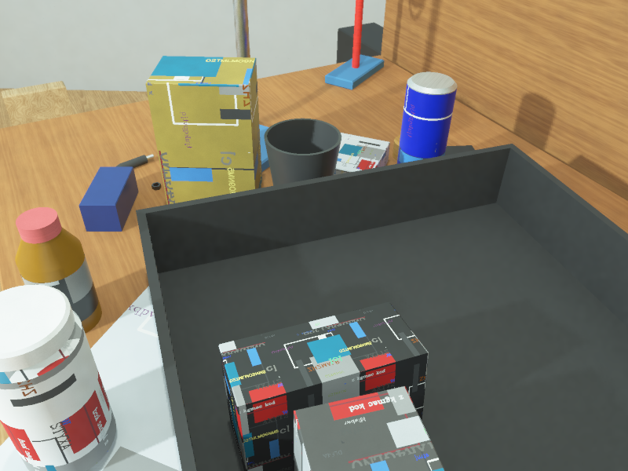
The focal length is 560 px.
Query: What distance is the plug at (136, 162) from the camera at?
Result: Roughly 696 mm.
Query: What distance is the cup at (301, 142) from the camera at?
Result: Roughly 625 mm.
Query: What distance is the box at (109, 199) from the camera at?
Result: Roughly 584 mm.
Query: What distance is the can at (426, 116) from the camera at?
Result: Roughly 594 mm.
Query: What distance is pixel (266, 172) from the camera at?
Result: Roughly 698 mm.
